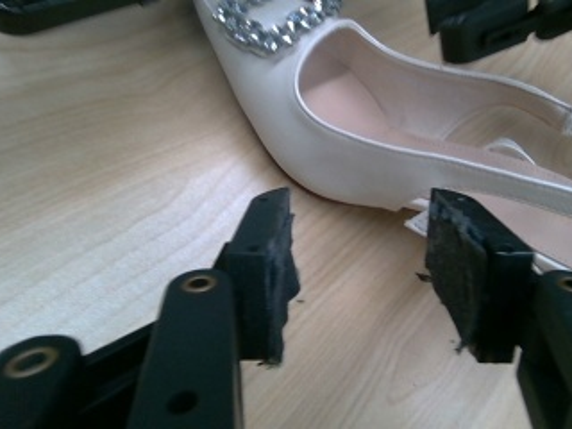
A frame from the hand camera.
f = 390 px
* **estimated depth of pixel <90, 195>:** 16.2cm
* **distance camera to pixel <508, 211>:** 15.9cm
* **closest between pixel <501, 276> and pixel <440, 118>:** pixel <501, 276>
